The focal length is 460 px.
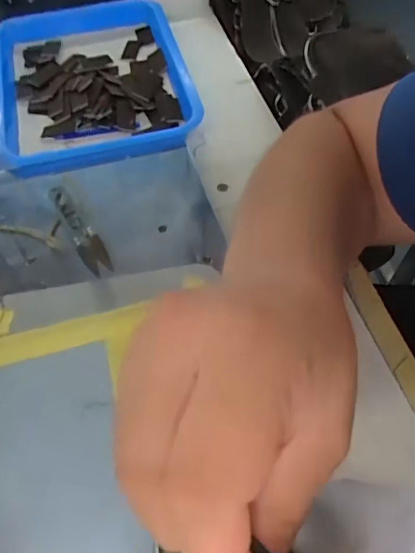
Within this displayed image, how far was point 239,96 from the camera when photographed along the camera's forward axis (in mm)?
561

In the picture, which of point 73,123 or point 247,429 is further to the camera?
point 73,123

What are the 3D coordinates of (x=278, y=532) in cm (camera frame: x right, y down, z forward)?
(2.3, 8.3, 14.6)

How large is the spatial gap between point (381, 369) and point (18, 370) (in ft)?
0.927

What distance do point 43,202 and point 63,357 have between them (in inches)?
6.44

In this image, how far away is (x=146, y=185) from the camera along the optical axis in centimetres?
44.5

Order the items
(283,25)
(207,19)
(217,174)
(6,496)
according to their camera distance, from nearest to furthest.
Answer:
(6,496) → (217,174) → (207,19) → (283,25)

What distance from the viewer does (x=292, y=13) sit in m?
0.686

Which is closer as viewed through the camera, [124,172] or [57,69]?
[124,172]

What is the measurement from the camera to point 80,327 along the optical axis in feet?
1.185

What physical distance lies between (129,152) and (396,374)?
32.8 centimetres

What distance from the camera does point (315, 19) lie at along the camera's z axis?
722 mm

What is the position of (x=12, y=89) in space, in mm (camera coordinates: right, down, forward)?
(-229, -219, 544)

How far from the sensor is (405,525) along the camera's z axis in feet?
0.420

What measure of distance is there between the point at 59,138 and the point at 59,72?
118 millimetres

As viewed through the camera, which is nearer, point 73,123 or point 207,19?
point 73,123

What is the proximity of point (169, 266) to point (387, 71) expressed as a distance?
306 millimetres

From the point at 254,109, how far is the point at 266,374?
48.0 cm

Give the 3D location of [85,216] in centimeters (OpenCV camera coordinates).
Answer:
(-11.1, -5.4, 41.8)

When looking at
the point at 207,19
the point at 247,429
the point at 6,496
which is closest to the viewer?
the point at 247,429

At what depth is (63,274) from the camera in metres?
0.400

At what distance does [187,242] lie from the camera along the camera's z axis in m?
0.420

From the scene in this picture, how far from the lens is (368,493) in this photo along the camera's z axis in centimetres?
15.0
